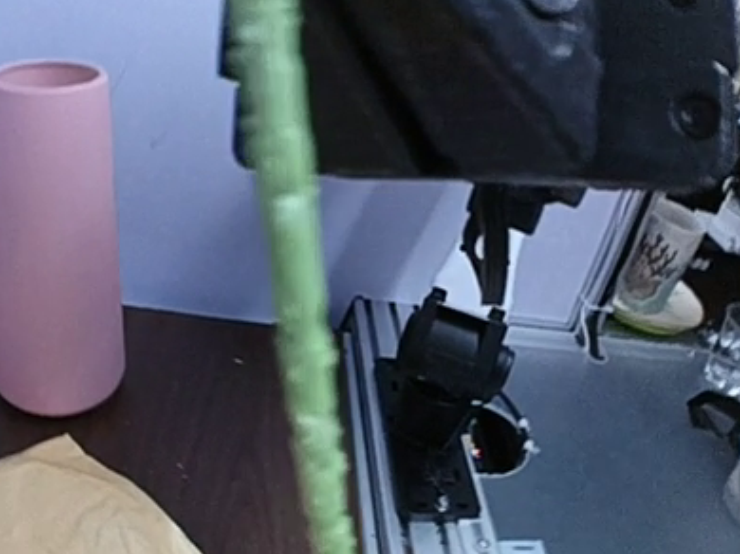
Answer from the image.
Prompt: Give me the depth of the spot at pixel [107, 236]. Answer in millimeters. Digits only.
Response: 443

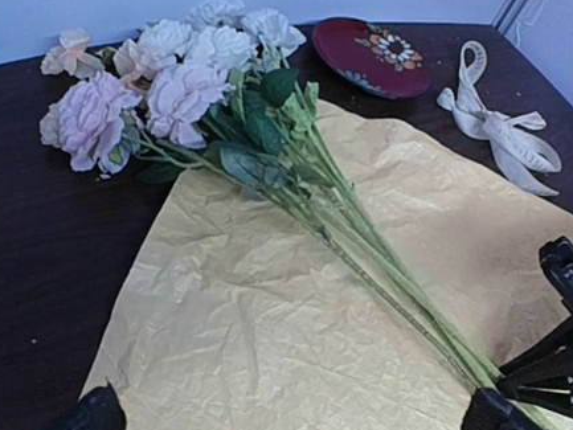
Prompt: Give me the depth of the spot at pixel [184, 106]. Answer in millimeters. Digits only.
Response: 309

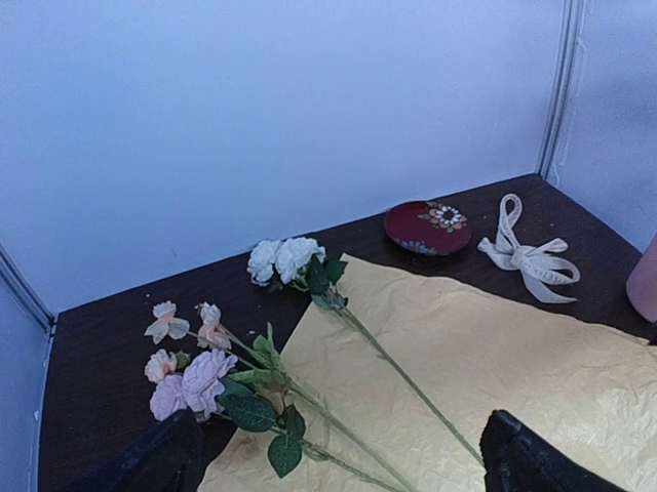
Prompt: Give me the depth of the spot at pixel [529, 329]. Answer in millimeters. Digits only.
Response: 424

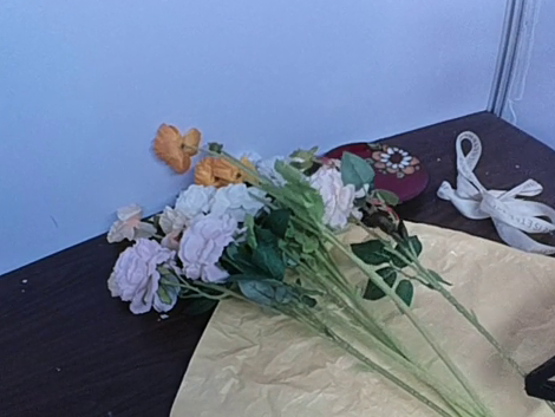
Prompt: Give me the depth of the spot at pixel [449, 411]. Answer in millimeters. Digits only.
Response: 286

